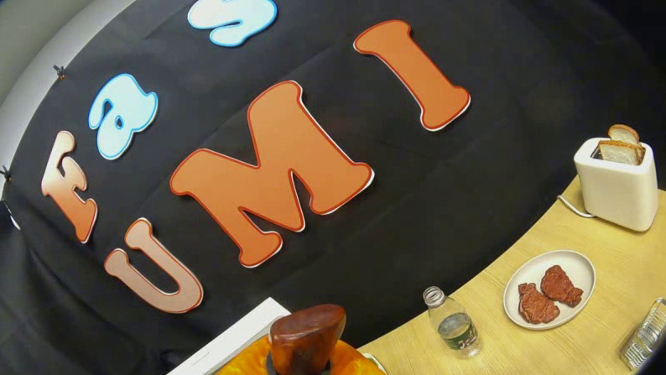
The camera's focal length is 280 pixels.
Would you say point (450, 89) sits under 410 mm away from the camera?
Answer: no
Which is closest to the camera between the small plastic bottle at (454, 325) and point (394, 112)?
Answer: the small plastic bottle at (454, 325)
what depth is point (116, 274) at
Measure in mm. Roughly is fine.
Answer: 556 mm
In this picture, how far from the camera is point (329, 361) in mm? Roughly is fine.
Answer: 94 mm
How far is point (339, 60) to the small plastic bottle at (454, 325) in mm? Roughly is fine.
Answer: 587 mm
i need the depth for point (339, 60)
Measure in mm. Roughly is fine.
Answer: 506 mm
